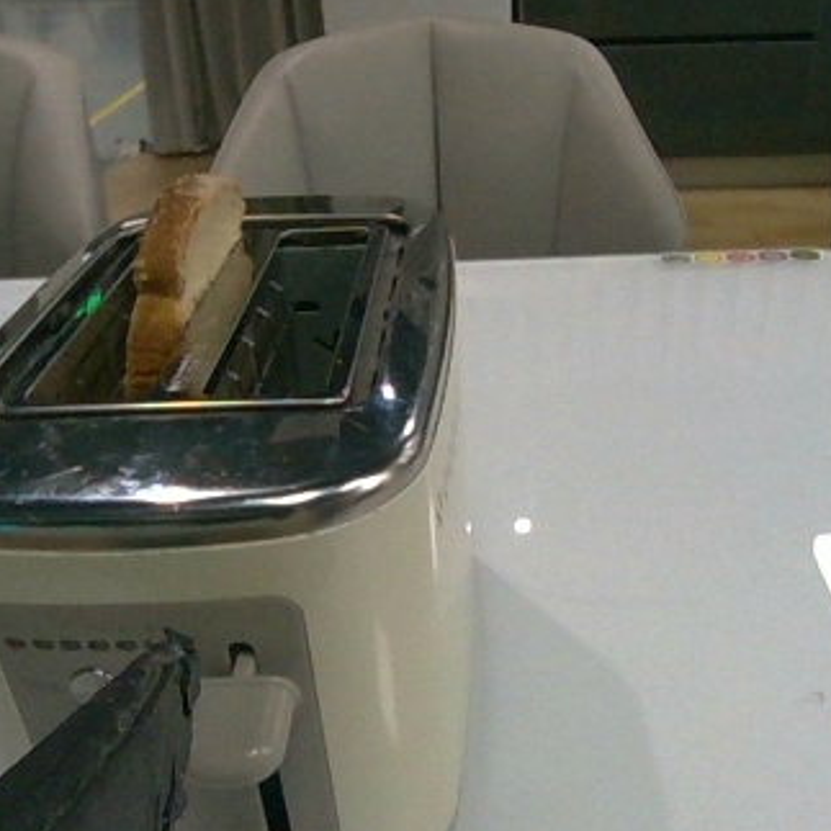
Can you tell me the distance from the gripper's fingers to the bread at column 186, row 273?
269 mm
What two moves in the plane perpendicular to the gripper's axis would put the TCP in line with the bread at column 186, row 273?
Left: 110 mm, down: 58 mm
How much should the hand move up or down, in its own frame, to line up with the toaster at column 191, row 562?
Down: 89 mm
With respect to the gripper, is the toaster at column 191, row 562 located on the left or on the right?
Left
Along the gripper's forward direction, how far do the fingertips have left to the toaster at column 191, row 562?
126 mm
